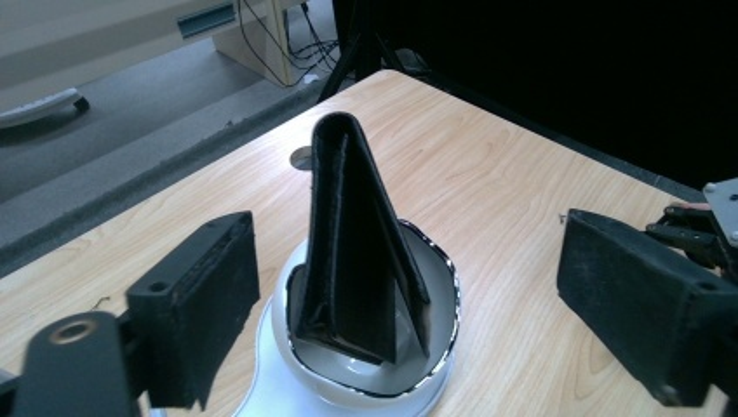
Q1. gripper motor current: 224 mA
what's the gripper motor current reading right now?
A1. The gripper motor current reads 224 mA.

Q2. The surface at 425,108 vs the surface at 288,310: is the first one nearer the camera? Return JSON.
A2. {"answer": false}

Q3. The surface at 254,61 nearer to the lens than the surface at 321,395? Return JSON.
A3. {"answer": false}

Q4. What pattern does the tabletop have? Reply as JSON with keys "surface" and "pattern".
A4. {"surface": "tabletop", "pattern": "light wood grain"}

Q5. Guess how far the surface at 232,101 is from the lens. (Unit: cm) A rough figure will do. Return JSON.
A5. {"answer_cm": 163}

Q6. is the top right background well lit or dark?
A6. The top right background is very dark, almost completely black.

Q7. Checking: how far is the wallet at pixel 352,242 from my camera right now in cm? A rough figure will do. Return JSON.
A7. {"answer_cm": 16}

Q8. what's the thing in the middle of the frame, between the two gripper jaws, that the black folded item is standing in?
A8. It's a white bowl with a shiny dark rim.

